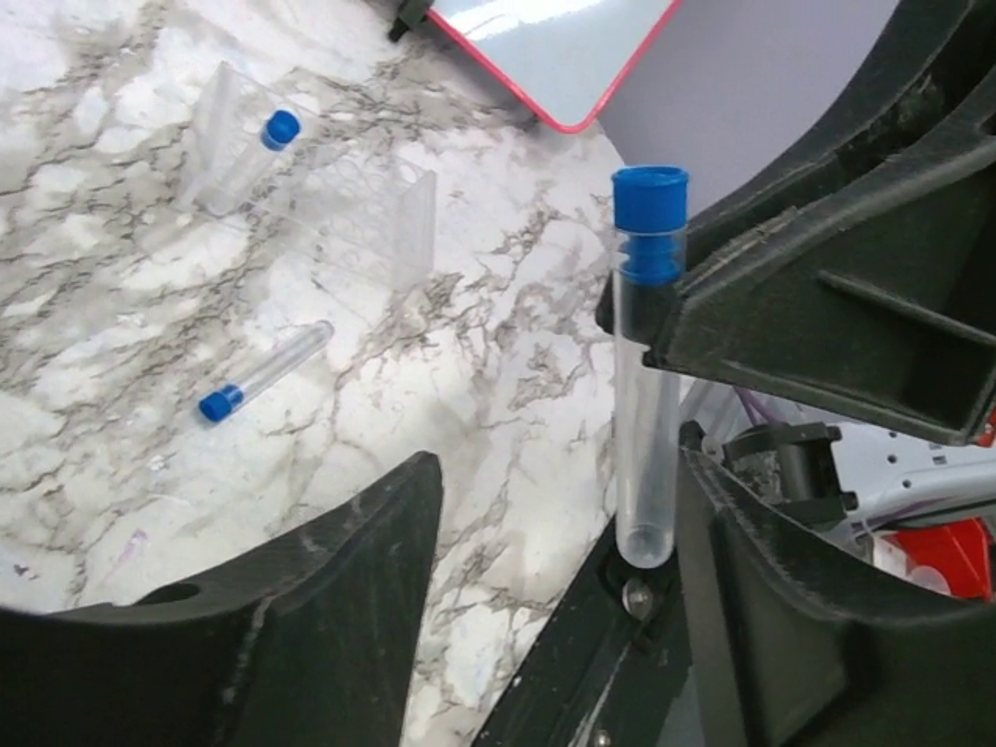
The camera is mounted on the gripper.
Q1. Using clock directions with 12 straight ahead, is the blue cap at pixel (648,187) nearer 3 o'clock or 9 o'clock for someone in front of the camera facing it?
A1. 9 o'clock

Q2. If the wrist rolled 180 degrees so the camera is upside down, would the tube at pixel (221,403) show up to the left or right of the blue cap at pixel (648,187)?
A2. right

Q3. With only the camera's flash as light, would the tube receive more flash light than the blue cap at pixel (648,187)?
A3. no

